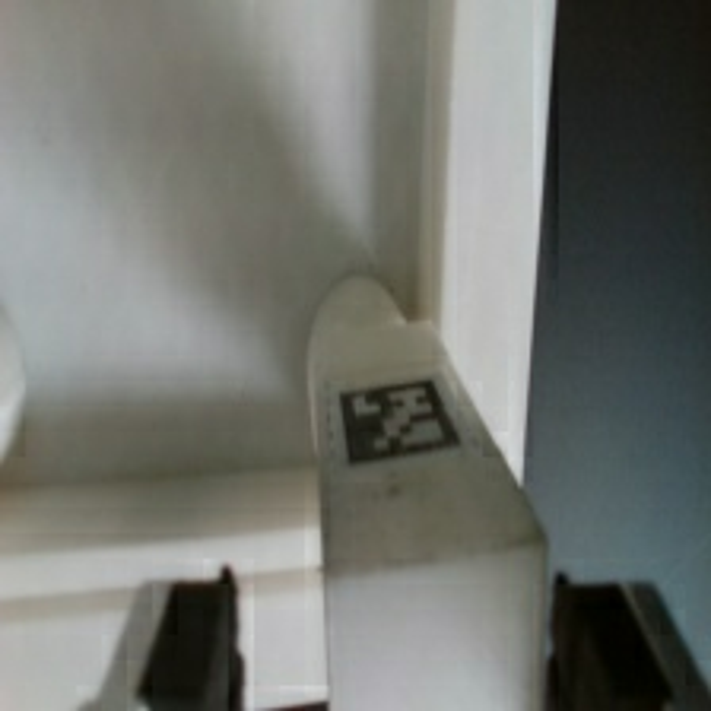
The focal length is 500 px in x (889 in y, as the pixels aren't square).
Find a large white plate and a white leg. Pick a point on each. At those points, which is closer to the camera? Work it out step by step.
Large white plate: pixel (192, 287), depth: about 14.8 cm
White leg: pixel (398, 477), depth: about 8.0 cm
Compare the depths: 8.0 < 14.8
Closer to the camera: white leg
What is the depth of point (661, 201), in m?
0.173
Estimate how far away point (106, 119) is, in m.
0.138
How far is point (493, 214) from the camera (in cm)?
13.3
